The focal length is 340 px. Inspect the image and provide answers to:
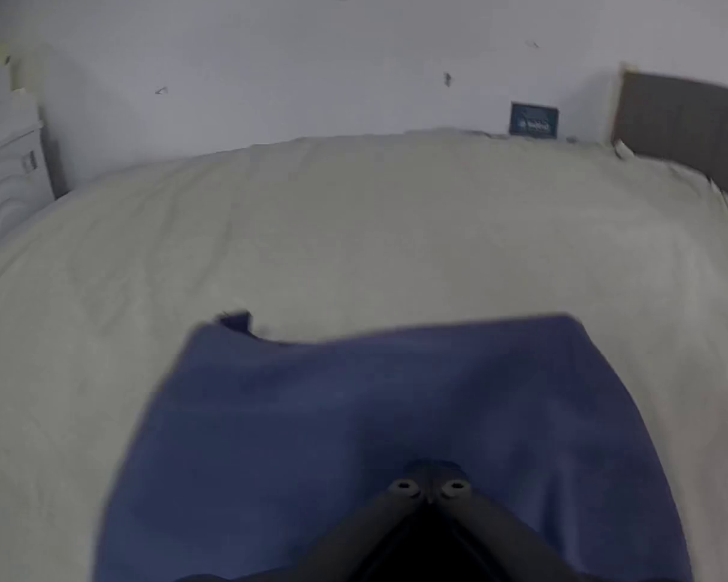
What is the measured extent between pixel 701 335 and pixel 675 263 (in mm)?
110

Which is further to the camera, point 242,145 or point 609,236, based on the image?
point 242,145

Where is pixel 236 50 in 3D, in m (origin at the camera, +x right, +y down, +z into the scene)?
(-0.453, -0.781, 0.906)

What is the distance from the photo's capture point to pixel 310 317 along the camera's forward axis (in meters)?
0.231

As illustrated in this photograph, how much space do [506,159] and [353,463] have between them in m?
0.558

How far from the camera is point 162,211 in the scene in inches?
17.93

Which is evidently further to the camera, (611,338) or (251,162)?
(251,162)

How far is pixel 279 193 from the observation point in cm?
44.6

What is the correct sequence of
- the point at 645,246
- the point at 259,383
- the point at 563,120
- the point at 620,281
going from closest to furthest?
1. the point at 259,383
2. the point at 620,281
3. the point at 645,246
4. the point at 563,120

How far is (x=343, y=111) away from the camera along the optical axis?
1022 mm

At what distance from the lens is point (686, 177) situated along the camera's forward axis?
47.0cm

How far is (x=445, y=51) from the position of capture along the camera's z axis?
2.922 ft

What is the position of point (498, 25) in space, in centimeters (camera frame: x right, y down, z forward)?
(37.5, -86.9, 81.8)

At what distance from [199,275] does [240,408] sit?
166 millimetres

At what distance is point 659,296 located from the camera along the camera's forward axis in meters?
0.207

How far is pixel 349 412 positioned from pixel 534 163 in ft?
1.757

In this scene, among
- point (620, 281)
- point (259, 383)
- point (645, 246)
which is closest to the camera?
point (259, 383)

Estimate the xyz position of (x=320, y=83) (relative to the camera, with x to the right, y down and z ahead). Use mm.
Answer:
(-167, -663, 972)

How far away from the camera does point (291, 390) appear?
0.170 m

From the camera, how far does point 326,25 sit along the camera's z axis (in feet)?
2.836

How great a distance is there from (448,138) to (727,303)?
0.661 metres

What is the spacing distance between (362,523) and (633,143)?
3.729 ft

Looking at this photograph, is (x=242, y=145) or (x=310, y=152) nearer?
(x=310, y=152)
